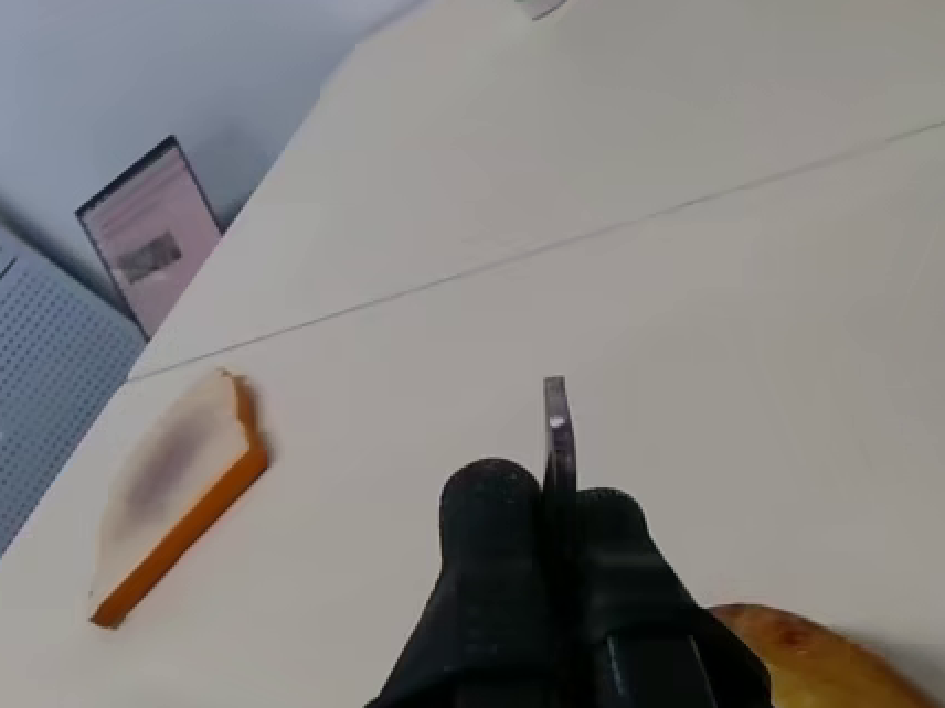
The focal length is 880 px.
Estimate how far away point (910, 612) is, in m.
0.151
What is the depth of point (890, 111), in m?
0.233
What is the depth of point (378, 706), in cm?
6.8
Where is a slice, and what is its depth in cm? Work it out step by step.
Pixel: (199, 457)
Edge pixels: (96, 567), (252, 402)
Apparent size = √((252 − 96)² + (567 − 402)²) = 227 px
True size ≈ 11.2 cm
Depth = focal length × true size ÷ apparent size = 880 × 11.2 ÷ 227 = 43.4 cm
